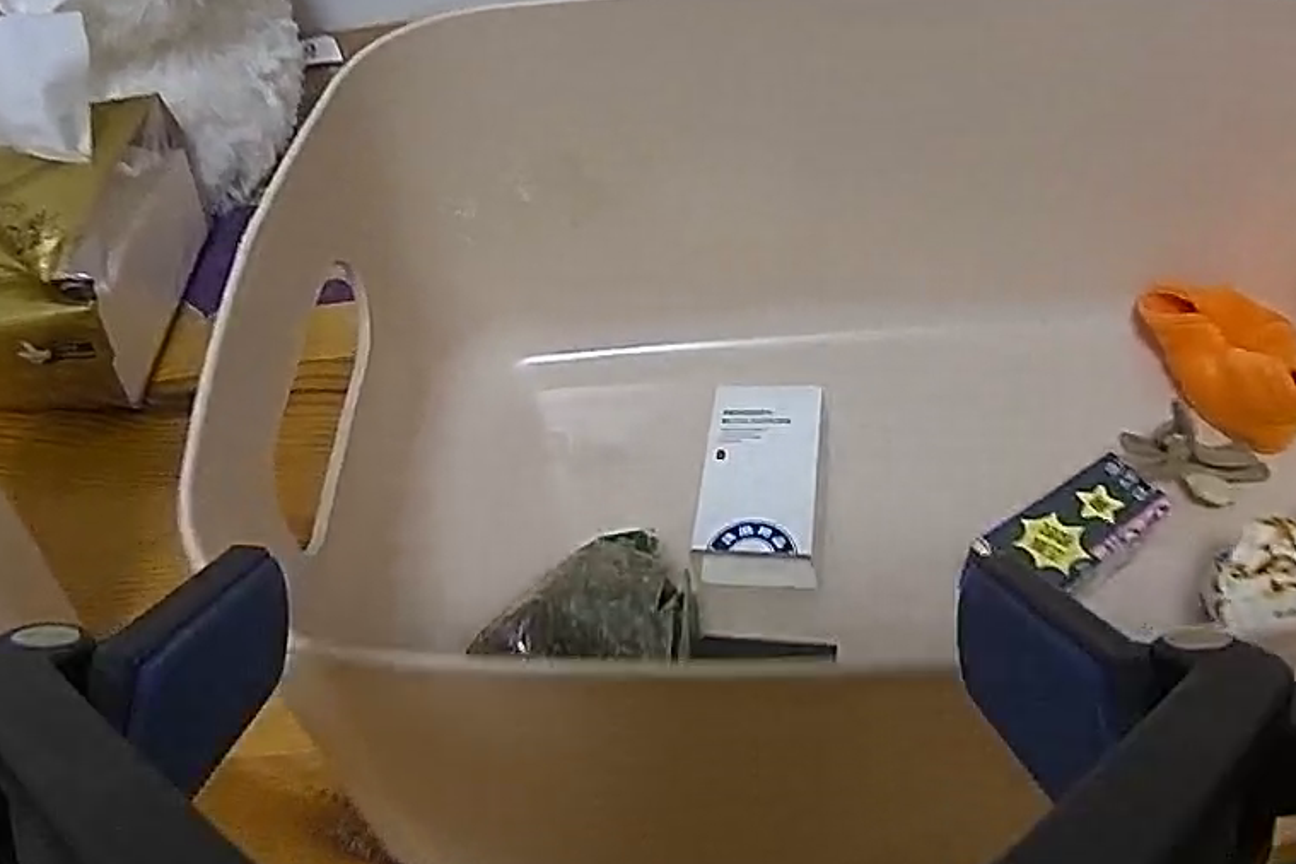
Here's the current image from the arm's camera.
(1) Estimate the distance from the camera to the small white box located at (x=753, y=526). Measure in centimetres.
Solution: roughly 30.8 cm
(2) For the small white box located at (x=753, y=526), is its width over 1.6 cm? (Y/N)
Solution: Y
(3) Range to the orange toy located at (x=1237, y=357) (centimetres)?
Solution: roughly 32.9 cm
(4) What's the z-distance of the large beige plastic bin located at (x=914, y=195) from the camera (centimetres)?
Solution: roughly 35.0 cm
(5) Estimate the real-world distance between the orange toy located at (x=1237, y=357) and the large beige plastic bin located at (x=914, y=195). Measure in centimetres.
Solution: roughly 10.4 cm
